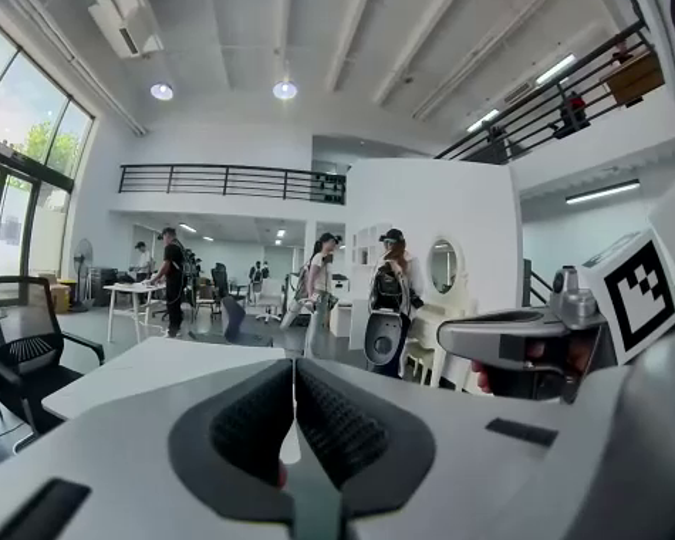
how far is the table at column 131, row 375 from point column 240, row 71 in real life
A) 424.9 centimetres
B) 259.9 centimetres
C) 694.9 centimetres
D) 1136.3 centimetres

C) 694.9 centimetres

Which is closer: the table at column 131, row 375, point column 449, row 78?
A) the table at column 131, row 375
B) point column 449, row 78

A) the table at column 131, row 375

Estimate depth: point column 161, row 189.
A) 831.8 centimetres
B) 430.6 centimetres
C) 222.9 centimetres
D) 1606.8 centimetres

B) 430.6 centimetres

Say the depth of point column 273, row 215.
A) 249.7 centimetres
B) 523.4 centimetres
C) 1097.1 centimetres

B) 523.4 centimetres

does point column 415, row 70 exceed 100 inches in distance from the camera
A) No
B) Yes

B) Yes

